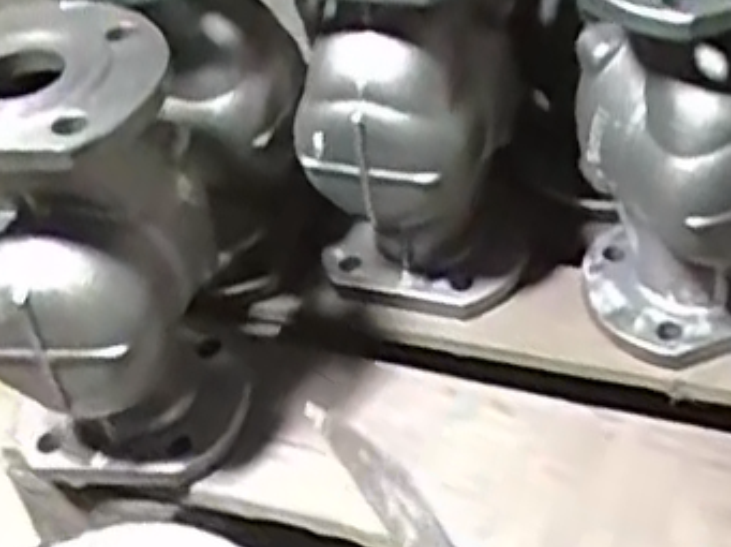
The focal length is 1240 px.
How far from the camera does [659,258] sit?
2.852ft

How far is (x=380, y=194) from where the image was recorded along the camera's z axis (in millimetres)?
820

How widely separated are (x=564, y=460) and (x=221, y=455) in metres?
0.230

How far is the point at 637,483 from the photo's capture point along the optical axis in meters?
0.777

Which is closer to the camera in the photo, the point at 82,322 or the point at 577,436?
the point at 82,322

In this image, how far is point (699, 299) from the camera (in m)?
0.857

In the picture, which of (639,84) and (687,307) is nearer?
(639,84)

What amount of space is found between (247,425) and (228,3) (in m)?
0.285

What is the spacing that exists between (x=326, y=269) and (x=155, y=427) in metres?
0.179

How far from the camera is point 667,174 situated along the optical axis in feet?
2.426

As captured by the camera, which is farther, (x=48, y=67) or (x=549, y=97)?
(x=549, y=97)

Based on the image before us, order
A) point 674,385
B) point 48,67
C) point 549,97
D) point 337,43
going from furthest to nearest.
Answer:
point 549,97
point 674,385
point 337,43
point 48,67

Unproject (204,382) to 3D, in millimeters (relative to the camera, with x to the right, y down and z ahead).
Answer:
(-110, 75, 856)

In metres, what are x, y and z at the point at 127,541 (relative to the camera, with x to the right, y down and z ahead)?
(-0.125, 0.141, 0.659)

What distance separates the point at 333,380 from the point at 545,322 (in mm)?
155

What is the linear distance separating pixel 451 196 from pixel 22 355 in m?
0.297

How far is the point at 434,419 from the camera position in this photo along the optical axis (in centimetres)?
83.9

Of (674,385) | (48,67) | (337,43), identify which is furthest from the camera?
(674,385)

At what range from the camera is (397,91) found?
2.560 feet

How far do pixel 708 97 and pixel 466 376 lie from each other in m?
0.277

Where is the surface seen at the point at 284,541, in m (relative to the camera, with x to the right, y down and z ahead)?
(-0.053, 0.174, 0.811)

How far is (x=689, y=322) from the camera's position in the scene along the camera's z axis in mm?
853

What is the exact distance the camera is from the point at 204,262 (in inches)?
32.25
